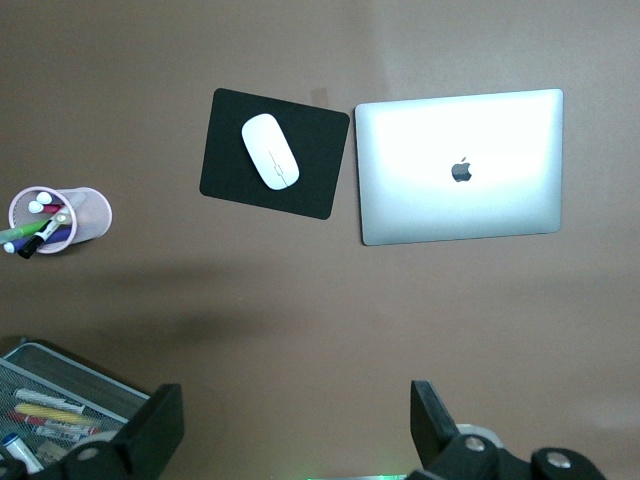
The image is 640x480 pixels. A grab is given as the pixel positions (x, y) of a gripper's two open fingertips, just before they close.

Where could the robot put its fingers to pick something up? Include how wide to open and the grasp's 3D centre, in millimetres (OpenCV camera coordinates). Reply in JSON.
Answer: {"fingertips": [[249, 164], [294, 141]], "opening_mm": 76, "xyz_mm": [-77, -137, 581]}

